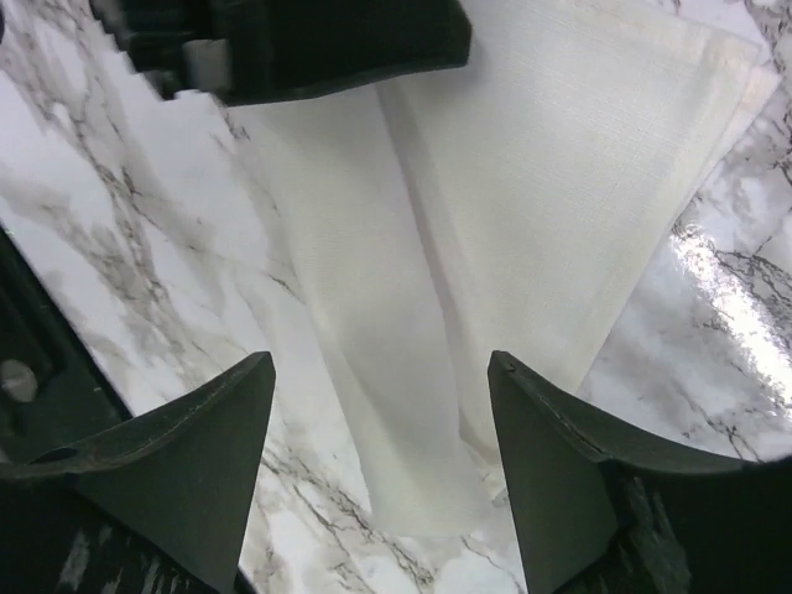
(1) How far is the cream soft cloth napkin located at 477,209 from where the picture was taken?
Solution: 190 mm.
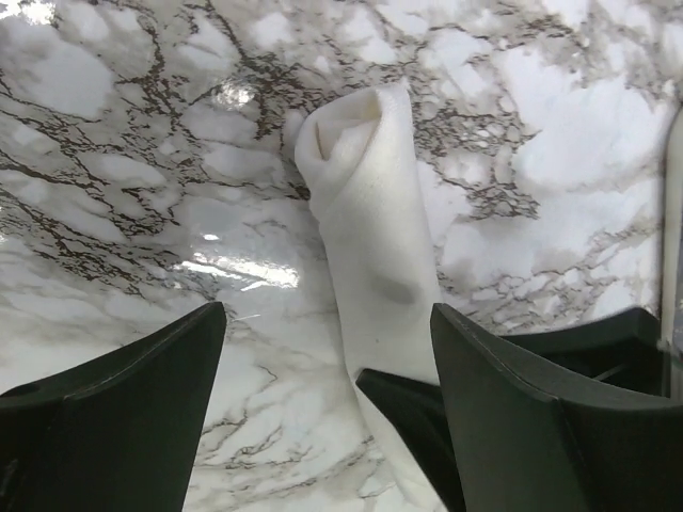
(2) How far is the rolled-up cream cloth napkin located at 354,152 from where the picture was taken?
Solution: 154 mm.
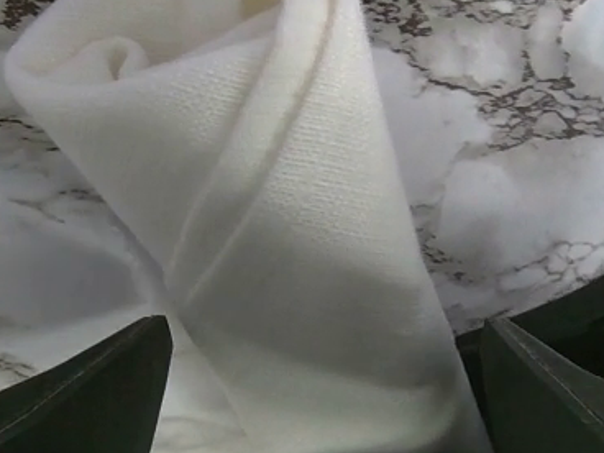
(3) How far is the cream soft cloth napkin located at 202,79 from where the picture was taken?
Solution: 113 mm.
